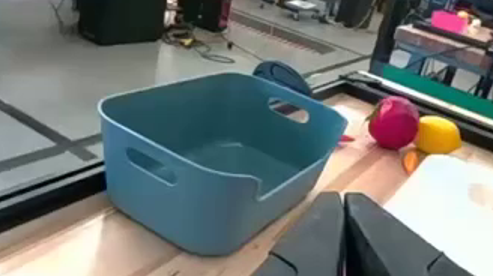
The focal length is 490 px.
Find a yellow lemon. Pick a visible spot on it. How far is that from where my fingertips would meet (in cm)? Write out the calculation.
Where the fingertips would meet: pixel (347, 218), depth ≈ 11.0 cm
Yellow lemon: pixel (438, 135), depth ≈ 64.5 cm
Ahead = object depth − fingertip depth = 64.5 − 11.0 = 53.5 cm
Right of the fingertips ≈ 16.9 cm
Down from the fingertips ≈ -1.6 cm
Straight-line distance = √(ahead² + right² + down²) = √(53.5² + 16.9² + (-1.6)²) = 56.1 cm
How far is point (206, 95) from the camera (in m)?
0.48
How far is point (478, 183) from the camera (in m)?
0.41
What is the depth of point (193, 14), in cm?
448.3
